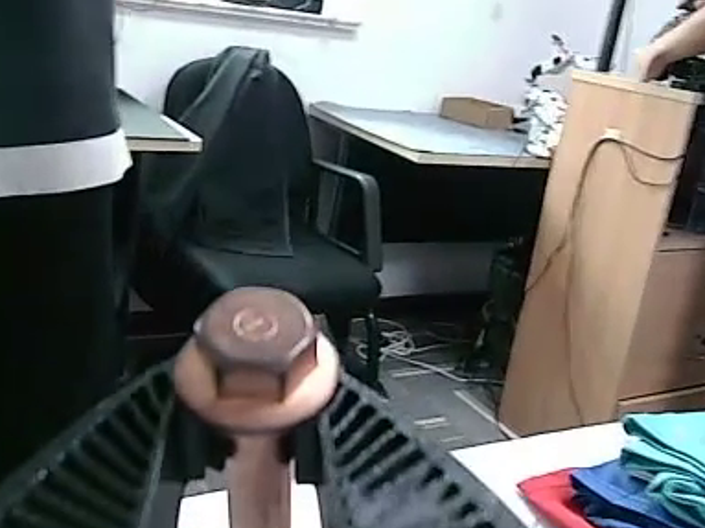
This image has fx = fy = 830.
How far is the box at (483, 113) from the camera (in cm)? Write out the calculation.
True span: about 20.3 cm
Edges: (443, 103), (512, 121)
Apparent span = sqrt((512 - 443)^2 + (121 - 103)^2) = 71 px
Depth = focal length * true span / apparent span = 830 * 20.3 / 71 = 237.3 cm
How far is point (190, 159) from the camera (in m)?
1.80
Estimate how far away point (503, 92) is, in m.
2.39
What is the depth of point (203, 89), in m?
1.87
